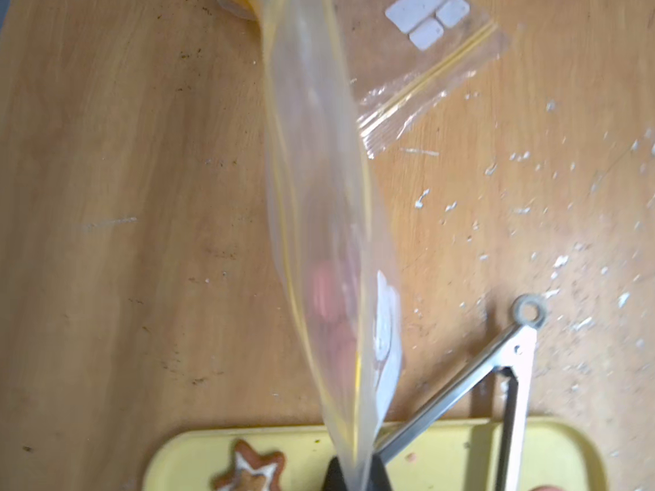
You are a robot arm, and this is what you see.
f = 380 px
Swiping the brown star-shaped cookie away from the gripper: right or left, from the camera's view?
left
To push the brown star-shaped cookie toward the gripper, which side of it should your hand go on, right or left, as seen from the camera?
left
